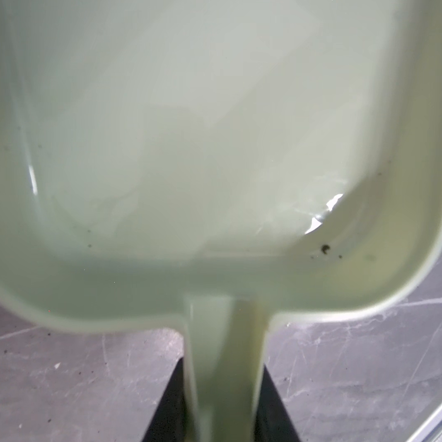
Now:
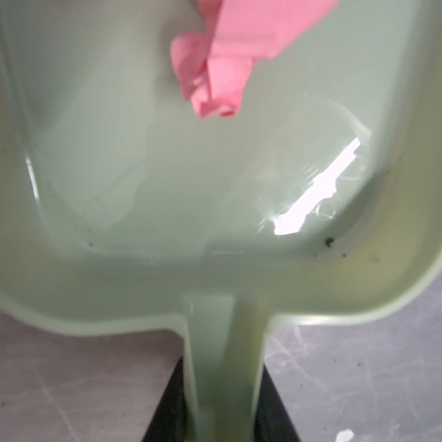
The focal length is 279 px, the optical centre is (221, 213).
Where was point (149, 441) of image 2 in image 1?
on the gripper
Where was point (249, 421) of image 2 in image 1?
on the gripper
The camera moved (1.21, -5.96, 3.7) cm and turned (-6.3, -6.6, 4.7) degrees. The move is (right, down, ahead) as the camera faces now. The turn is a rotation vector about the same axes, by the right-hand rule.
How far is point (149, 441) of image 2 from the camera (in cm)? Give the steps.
Same point in image 1: it moves with the camera, so can't triangulate
Depth by eye ≈ 6.5 cm
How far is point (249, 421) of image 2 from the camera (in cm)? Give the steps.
Same point in image 1: it moves with the camera, so can't triangulate
Depth by eye ≈ 7.1 cm
